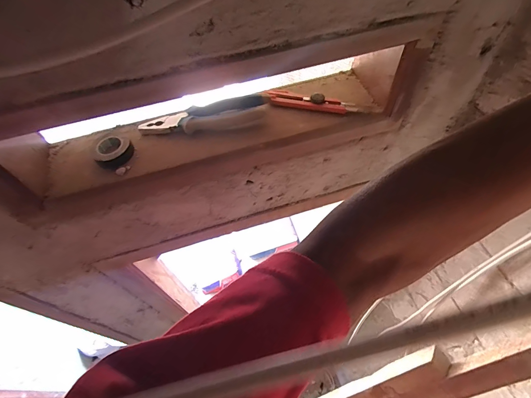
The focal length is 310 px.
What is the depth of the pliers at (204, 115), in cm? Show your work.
Edges: (137, 128), (268, 102)
Actual size parallel to the image plane ~ 20.7 cm
Size in pixels = sqrt((268 - 137)**2 + (128 - 102)**2) = 134 px
Depth = focal length * actual size / size in pixels = 310 * 20.7 / 134 = 47.9 cm
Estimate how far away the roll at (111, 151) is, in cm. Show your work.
Edges: (93, 153), (134, 153)
Actual size parallel to the image plane ~ 5.9 cm
Size in pixels = 134 - 93 = 41 px
Depth = focal length * actual size / size in pixels = 310 * 5.9 / 41 = 44.6 cm
